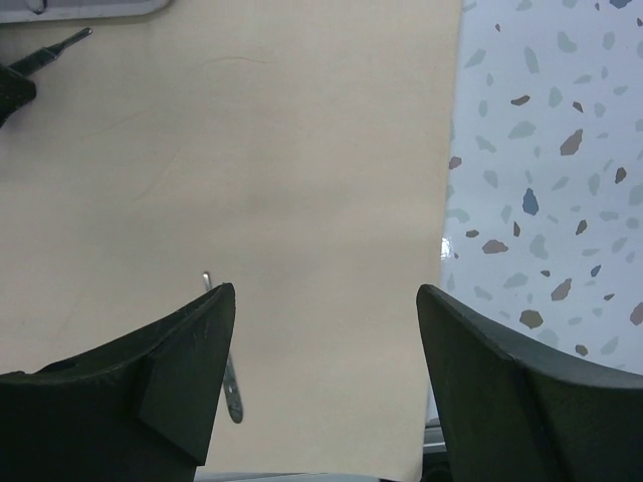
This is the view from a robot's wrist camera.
The z-distance from the camera to the speckled tabletop at <553, 152> is 29.8 cm.
Between pixel <517, 356> and pixel <331, 439>, the more distant from the lens is pixel <331, 439>.
Judging by eye, pixel <93, 420> is 6.1 cm from the camera.
distance from the speckled tabletop at <553, 152> to pixel <77, 373> is roughly 32.8 cm
Pixel <437, 56> appears at a camera distance of 27.8 cm.
In camera coordinates, pixel <335, 79> has a depth of 27.8 cm.
